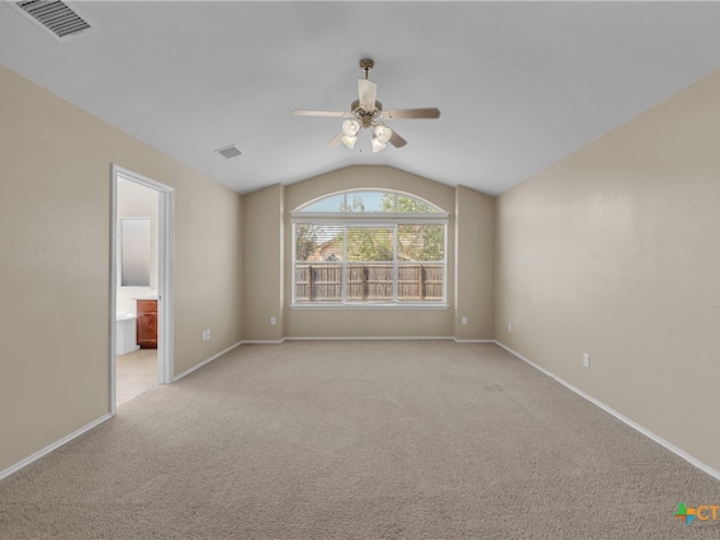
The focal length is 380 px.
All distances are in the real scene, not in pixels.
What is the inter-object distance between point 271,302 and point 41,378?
365 cm

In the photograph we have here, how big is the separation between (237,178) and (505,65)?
3.80 meters

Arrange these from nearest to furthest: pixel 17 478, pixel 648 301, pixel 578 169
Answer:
pixel 17 478 → pixel 648 301 → pixel 578 169

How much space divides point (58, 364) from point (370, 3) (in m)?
3.13

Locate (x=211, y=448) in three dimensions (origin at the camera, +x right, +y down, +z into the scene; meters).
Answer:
(-1.00, 1.20, 2.61)

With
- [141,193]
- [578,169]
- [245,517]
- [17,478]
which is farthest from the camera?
[141,193]

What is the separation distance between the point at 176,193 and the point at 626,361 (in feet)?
15.1

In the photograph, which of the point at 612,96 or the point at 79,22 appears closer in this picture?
the point at 79,22

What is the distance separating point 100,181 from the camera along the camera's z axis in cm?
311

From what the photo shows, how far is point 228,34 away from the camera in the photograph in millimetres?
2454

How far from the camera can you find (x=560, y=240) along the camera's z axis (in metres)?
4.02

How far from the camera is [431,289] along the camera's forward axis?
6.46 meters

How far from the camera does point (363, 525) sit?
70.7 inches

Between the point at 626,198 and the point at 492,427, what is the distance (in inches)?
82.9

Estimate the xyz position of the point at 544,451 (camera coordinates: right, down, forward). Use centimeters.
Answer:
(122, 120, 245)

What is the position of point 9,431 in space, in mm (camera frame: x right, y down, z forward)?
(-2063, 955, 2336)

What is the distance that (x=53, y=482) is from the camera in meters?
2.22

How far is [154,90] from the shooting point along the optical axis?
2.91 m

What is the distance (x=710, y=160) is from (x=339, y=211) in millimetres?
4924

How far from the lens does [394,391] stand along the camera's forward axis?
374cm

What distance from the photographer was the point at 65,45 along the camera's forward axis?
7.50 ft

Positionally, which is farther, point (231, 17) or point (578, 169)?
point (578, 169)

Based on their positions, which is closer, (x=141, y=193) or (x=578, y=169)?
(x=578, y=169)
